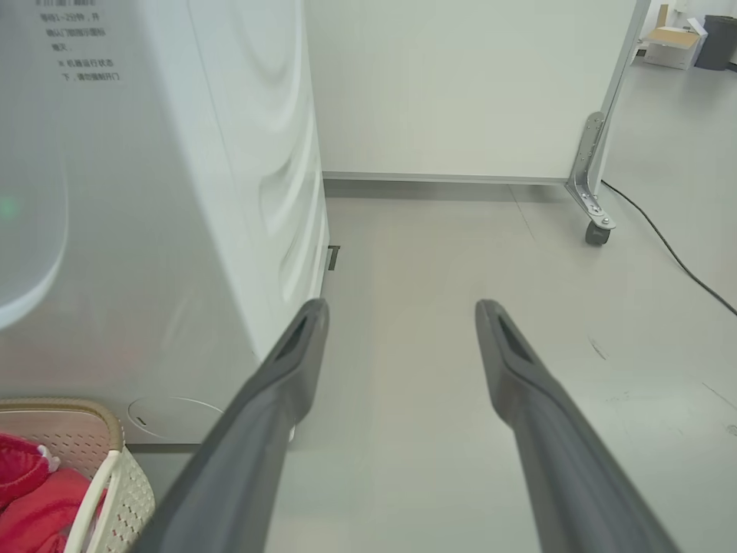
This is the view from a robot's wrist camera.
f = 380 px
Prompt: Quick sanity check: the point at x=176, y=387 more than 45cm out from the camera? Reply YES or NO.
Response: NO.

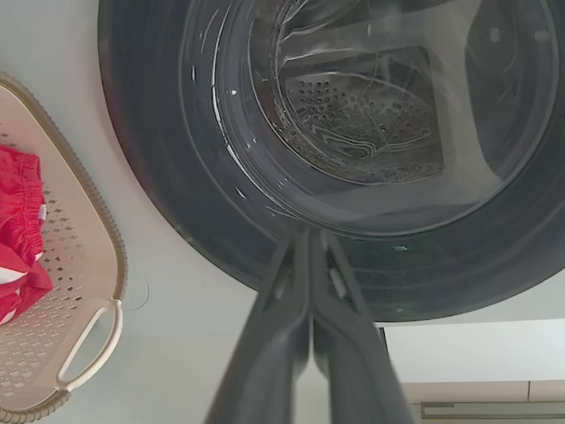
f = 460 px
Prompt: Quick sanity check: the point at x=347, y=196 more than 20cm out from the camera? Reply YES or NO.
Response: YES.

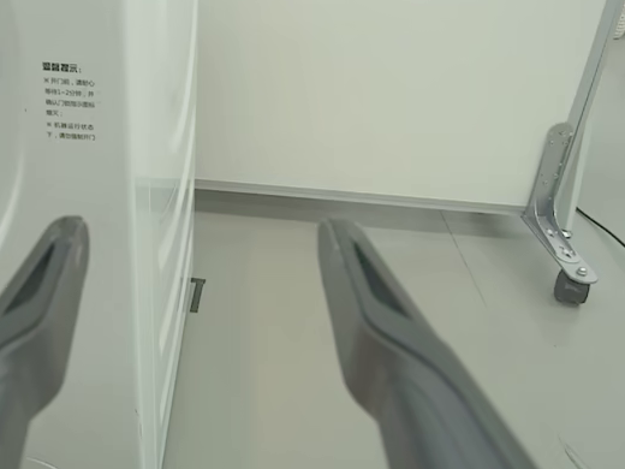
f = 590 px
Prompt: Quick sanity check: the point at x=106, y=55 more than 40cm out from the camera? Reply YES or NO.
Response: NO.

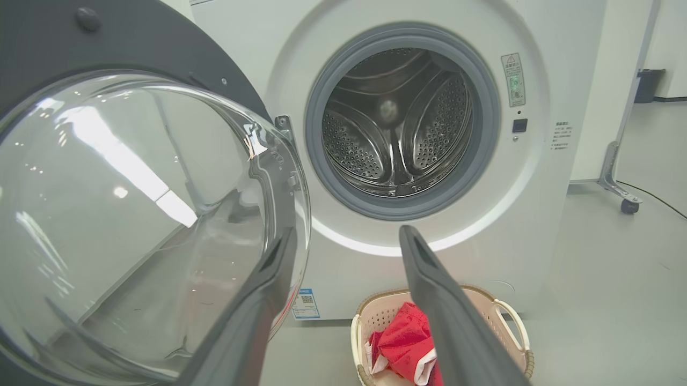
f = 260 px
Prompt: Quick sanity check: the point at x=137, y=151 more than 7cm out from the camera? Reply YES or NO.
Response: YES.

